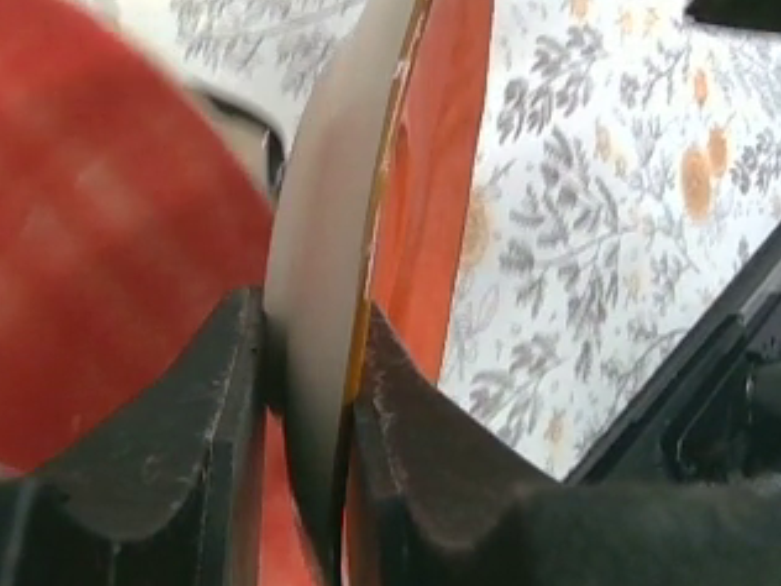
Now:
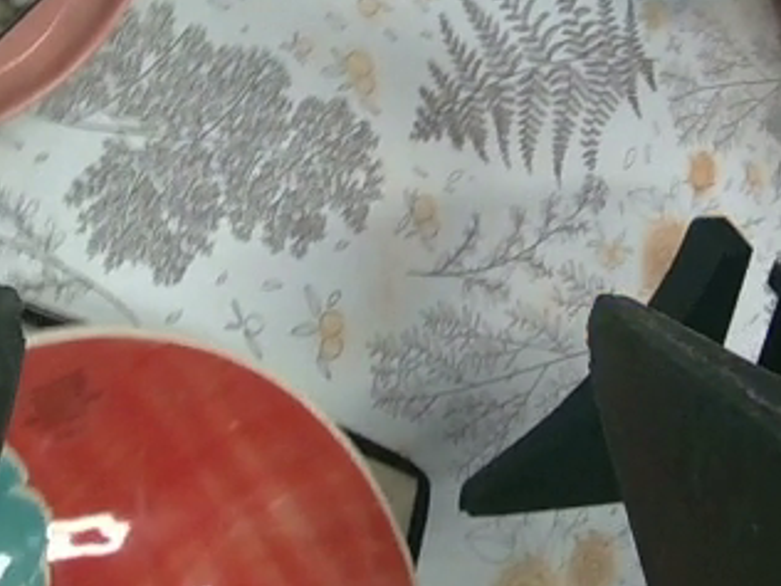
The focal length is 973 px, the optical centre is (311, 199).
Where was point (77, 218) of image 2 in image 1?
out of view
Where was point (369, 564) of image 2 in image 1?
[233, 239]
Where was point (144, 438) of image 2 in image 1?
out of view
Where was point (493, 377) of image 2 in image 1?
[324, 8]
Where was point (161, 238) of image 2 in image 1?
out of view
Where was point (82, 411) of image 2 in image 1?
out of view
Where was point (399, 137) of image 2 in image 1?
out of view
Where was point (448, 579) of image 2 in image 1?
hidden
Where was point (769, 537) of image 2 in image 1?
on the gripper
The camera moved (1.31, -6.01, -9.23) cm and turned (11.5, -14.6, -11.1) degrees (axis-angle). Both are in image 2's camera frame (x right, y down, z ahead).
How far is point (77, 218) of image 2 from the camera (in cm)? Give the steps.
Match in image 1: out of view, so can't triangulate
Depth ~ 29.4 cm
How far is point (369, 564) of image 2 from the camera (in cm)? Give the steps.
Match in image 1: (233, 239)
Lens distortion: small
Corrected for the turn = (233, 239) rotated by (-11.5, 14.6, 11.1) degrees = (457, 448)
Shift in y = 448 - 564 = -116 px
Pixels from centre = 448 - 199 = 249 px
Depth = (focal length * move down - pixels from centre * move ahead) / shift = (973 * (-6.01) - 249 * (-9.23)) / (-116) = (-5847.73 - (-2298.27)) / (-116) = -3549.46 / (-116) = 30.6 cm
